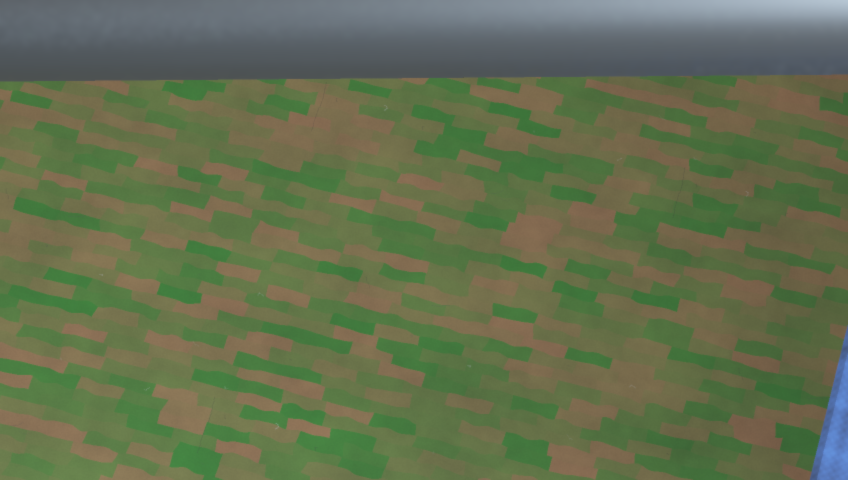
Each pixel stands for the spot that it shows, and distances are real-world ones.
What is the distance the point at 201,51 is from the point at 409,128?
142.5 centimetres

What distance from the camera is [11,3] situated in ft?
2.20

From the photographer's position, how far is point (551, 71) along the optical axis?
25.05 inches

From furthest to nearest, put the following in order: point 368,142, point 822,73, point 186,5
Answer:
point 368,142 → point 186,5 → point 822,73

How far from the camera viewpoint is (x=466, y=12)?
2.062 feet

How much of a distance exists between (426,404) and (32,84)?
35.2cm

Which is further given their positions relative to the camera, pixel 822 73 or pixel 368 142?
pixel 368 142

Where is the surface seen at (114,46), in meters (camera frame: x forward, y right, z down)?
(0.668, -0.065, -0.041)

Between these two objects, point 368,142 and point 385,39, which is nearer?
point 385,39

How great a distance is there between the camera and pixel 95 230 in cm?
204.6

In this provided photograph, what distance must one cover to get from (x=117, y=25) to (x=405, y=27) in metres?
0.07

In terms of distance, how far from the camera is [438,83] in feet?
6.90

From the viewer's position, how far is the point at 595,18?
61.8 centimetres

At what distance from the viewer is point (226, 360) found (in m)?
2.00

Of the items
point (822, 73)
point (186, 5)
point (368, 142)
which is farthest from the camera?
point (368, 142)

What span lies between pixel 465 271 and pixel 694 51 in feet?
4.65

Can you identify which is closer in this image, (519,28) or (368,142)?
(519,28)

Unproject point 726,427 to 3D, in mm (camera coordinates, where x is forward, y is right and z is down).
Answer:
(1974, 188, 116)

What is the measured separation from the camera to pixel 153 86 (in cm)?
210.1

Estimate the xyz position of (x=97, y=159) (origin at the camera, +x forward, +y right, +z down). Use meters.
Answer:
(2.073, -0.213, -0.052)

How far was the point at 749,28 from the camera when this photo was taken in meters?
0.61

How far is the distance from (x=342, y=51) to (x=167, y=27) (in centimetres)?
3.9

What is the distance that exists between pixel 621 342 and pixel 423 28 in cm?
137.9
